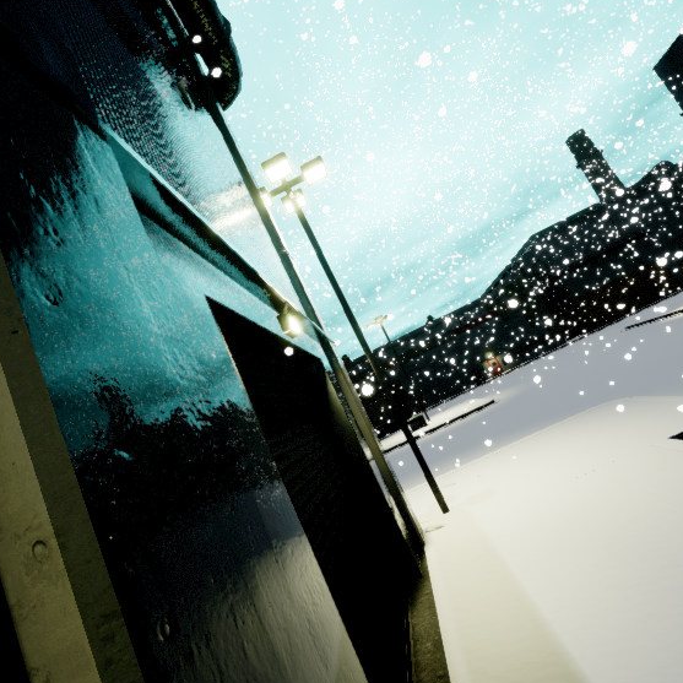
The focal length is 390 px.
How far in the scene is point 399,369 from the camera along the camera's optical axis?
57413 millimetres

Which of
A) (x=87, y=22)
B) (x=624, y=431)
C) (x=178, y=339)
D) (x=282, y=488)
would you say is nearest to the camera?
(x=178, y=339)

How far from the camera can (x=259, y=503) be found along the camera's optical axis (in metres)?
2.26

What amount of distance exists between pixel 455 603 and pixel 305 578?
172 inches

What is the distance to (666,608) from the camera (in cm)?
386

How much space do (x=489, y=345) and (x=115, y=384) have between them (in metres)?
59.2

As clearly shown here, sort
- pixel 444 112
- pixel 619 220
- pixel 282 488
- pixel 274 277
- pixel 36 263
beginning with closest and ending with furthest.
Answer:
pixel 36 263, pixel 282 488, pixel 444 112, pixel 274 277, pixel 619 220

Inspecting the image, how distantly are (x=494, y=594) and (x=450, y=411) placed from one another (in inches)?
1204

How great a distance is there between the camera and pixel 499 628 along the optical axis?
4.64m

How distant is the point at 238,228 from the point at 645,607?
6.75m

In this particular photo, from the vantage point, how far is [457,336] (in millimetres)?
57019

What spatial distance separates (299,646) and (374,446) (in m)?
7.18

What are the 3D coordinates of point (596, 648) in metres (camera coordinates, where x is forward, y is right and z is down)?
(3.76, 2.48, 2.99)

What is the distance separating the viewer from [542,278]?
62.2 m

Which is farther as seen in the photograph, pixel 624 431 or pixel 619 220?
pixel 619 220

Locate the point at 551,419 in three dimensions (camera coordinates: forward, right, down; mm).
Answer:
(15366, 8165, 3087)

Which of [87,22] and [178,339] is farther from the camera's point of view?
[87,22]

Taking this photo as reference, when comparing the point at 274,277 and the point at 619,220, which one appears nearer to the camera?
the point at 274,277

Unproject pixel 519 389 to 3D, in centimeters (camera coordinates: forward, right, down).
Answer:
(2997, 1348, 369)

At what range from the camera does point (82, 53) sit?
3.08 metres

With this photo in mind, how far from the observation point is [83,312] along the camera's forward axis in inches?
49.0

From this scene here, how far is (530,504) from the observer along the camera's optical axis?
7764 mm

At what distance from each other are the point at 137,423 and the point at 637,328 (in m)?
42.0
